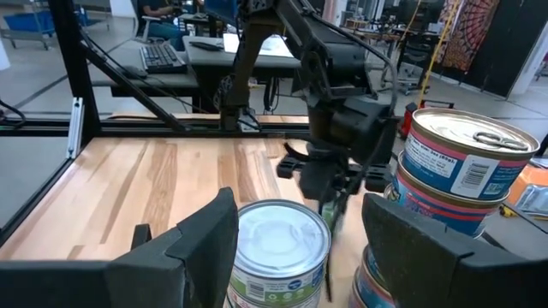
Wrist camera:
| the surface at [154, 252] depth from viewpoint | 6.0 cm |
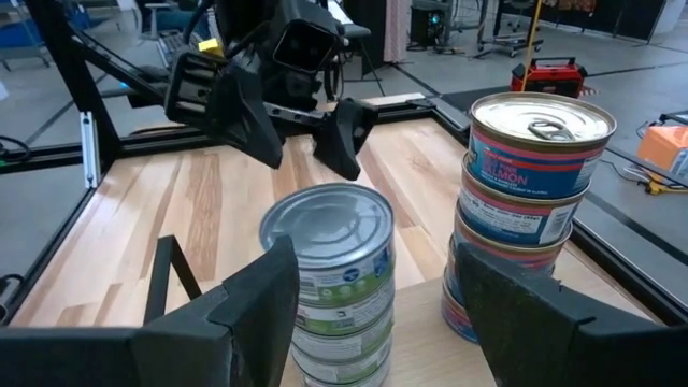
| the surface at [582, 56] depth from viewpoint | 437.6 cm |
